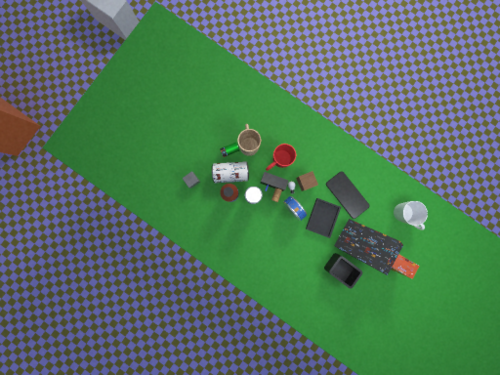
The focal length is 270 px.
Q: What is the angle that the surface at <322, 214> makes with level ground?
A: 0 deg
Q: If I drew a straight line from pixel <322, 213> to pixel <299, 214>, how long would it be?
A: 12.2 centimeters
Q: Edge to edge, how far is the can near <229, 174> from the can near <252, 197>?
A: 2.8 centimeters
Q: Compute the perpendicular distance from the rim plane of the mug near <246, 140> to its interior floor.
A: 9.0 centimeters
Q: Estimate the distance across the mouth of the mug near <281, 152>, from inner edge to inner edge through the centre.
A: 6.9 centimeters
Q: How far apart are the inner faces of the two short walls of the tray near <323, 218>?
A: 10.3 centimeters
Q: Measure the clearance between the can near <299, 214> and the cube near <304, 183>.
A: 4.5 centimeters
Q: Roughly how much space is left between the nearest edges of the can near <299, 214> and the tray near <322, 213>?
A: 2.6 centimeters
